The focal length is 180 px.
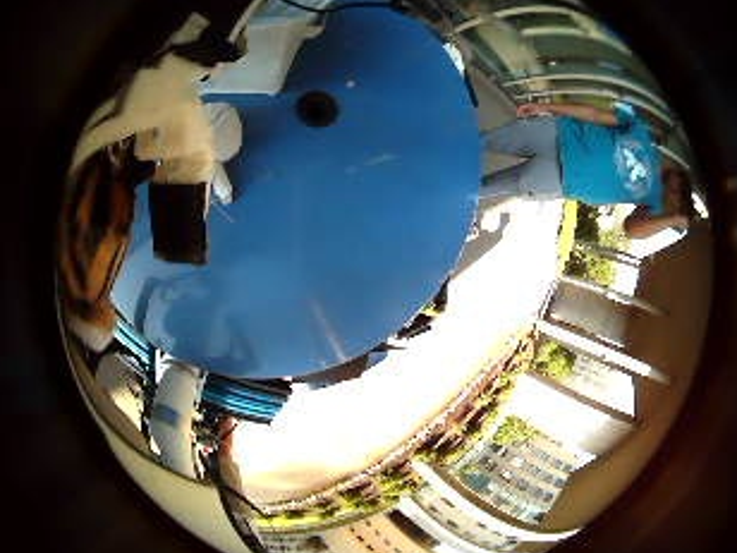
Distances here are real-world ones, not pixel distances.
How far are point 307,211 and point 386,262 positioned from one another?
194 millimetres

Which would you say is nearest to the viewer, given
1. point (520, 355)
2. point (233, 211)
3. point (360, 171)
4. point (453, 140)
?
point (233, 211)

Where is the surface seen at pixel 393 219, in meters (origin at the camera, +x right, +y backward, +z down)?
(0.052, -0.361, -0.119)

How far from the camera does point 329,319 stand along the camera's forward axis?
366mm

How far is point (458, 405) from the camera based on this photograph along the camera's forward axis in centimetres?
323.7

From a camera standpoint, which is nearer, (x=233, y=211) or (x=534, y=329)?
(x=233, y=211)

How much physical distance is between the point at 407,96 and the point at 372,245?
347 mm

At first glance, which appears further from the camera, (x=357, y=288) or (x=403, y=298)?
(x=403, y=298)

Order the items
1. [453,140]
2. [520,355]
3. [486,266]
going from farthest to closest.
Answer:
[520,355] > [486,266] > [453,140]

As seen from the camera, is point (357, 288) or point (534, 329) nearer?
point (357, 288)

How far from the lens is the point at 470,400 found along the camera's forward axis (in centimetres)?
327.7

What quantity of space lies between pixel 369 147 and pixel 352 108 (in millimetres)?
81

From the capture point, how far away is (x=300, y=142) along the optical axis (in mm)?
230

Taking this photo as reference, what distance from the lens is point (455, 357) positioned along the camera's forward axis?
2.631 metres

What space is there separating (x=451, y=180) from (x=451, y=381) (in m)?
3.497

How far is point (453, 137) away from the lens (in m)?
0.357

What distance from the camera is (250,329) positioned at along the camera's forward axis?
11.46 inches

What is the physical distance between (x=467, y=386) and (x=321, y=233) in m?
4.388

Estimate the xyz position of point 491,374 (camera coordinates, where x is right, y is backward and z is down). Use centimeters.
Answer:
(297.8, -355.0, 251.1)

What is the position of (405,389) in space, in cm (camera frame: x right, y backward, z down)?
(48.0, -219.9, 153.1)

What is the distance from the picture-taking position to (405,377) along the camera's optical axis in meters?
2.102

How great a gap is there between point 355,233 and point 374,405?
2.392 meters

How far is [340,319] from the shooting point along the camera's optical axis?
38.1cm
